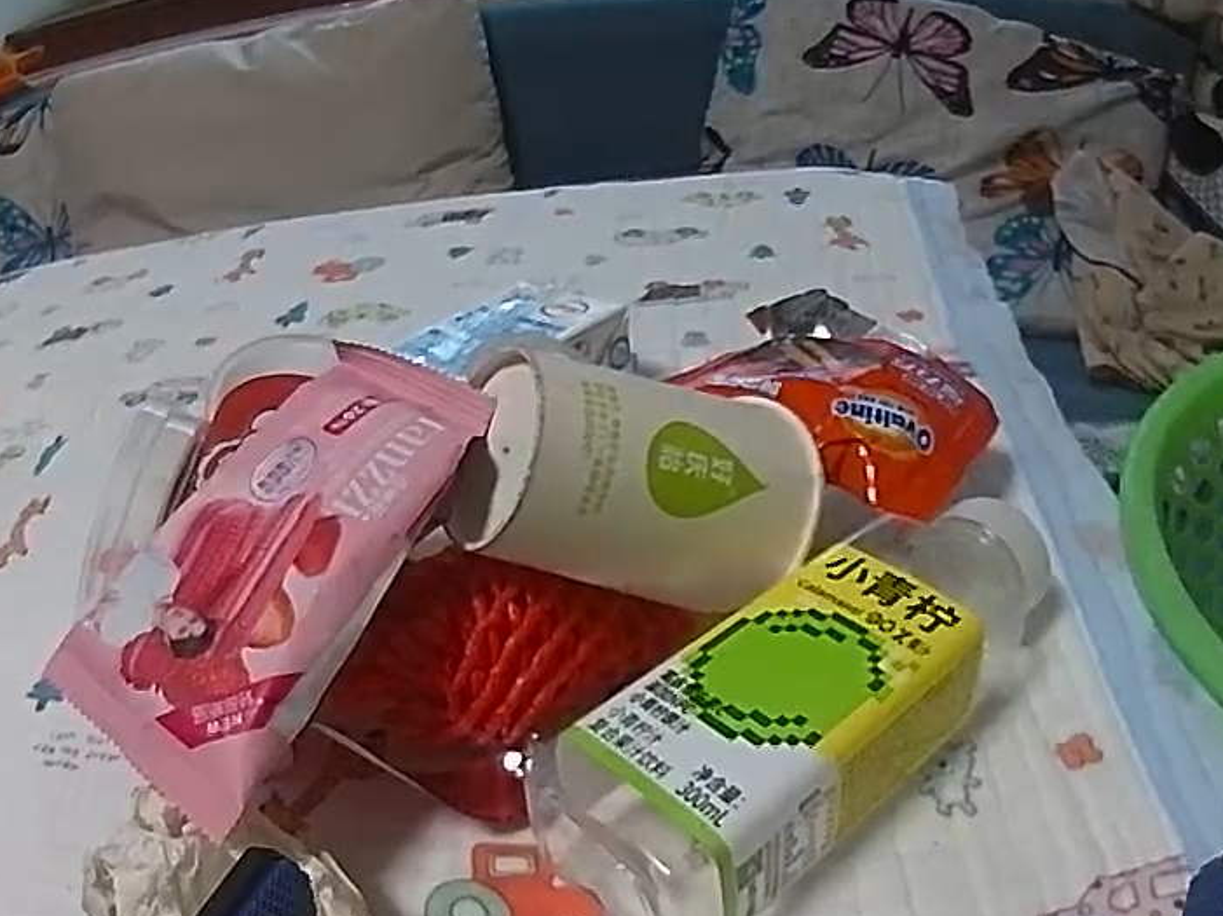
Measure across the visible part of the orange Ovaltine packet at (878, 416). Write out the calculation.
True size ≈ 8.4 cm
Edges: (762, 341), (967, 474)
Size in pixels = √((967 - 762)² + (474 - 341)²) = 244 px
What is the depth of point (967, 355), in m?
0.473
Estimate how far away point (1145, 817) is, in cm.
26.7
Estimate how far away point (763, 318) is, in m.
0.399
